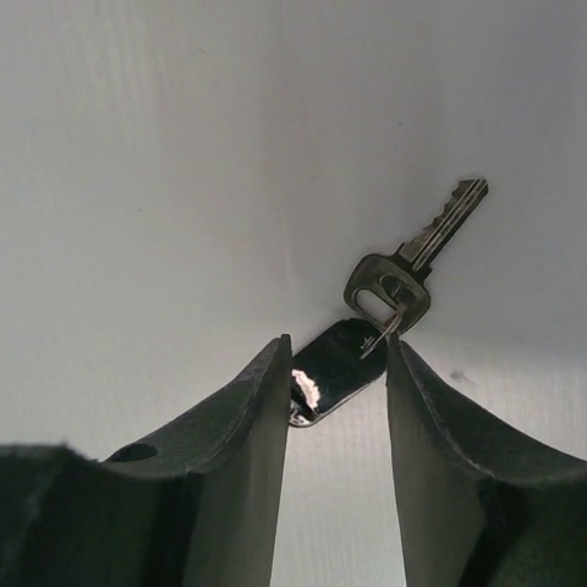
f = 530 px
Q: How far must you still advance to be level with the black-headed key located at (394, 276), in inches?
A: 0.9 inches more.
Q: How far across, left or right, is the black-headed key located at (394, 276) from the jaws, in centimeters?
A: 1.7 centimeters right, roughly.
